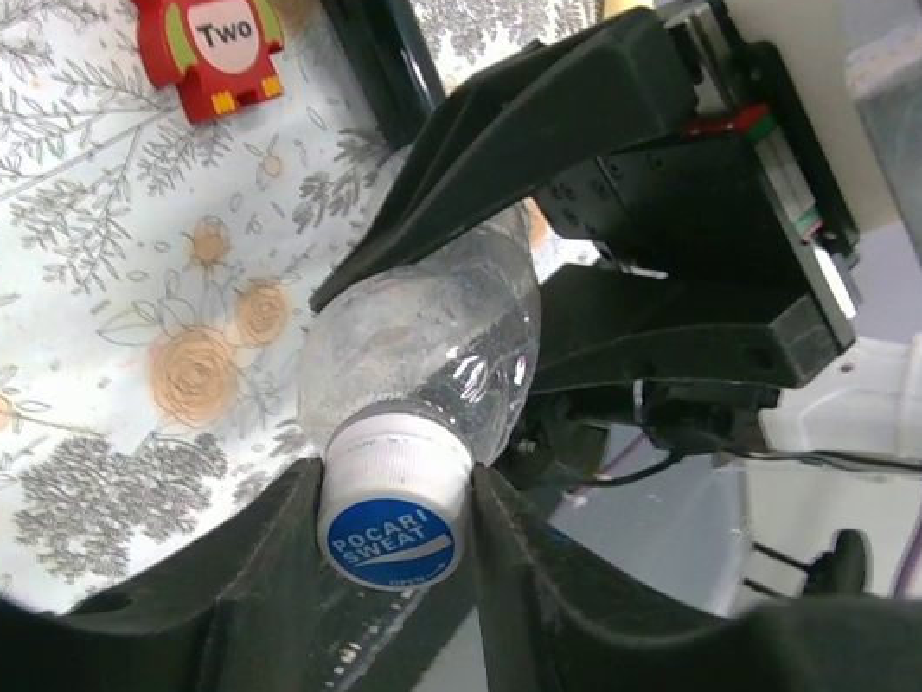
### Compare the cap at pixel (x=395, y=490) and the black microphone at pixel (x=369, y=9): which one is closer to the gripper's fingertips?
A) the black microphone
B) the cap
B)

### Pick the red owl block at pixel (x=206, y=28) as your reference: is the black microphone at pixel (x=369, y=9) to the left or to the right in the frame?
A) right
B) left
A)

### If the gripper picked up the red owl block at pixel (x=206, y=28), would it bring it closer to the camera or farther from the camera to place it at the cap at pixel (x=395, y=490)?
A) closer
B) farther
A)

